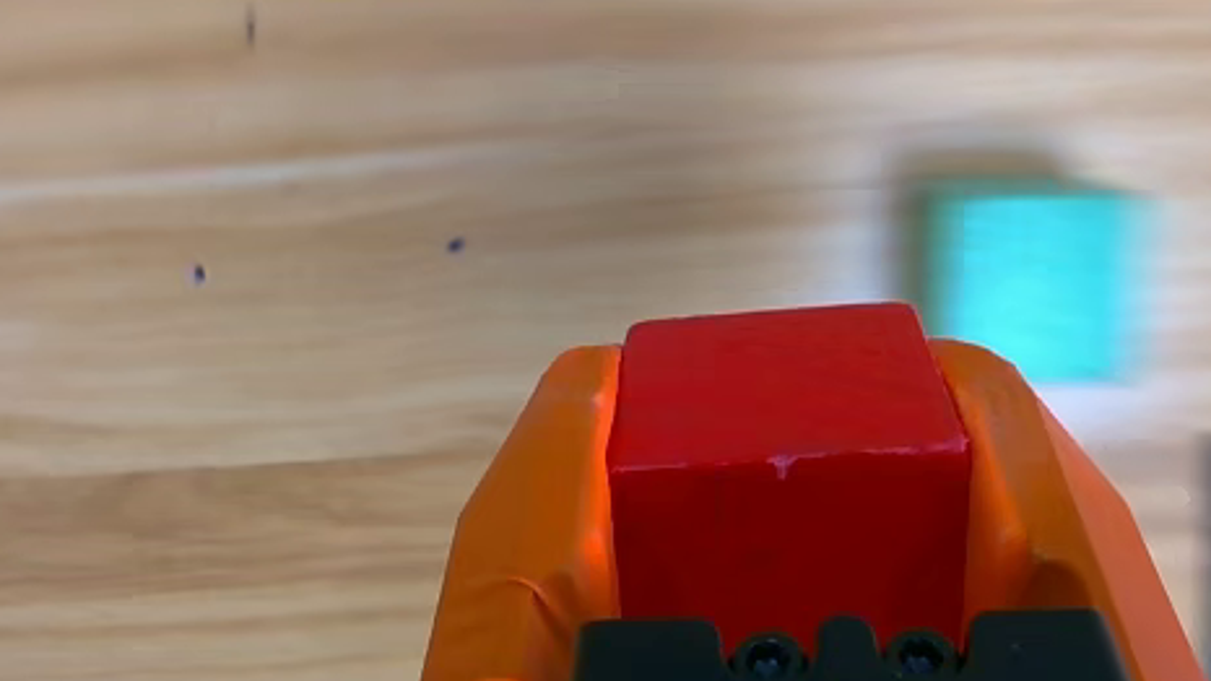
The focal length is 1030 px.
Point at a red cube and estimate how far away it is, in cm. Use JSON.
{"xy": [786, 469], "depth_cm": 11.2}
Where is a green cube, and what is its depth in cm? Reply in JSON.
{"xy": [1027, 284], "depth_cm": 21.3}
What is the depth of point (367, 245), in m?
0.256
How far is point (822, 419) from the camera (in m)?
0.117
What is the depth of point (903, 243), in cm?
25.2
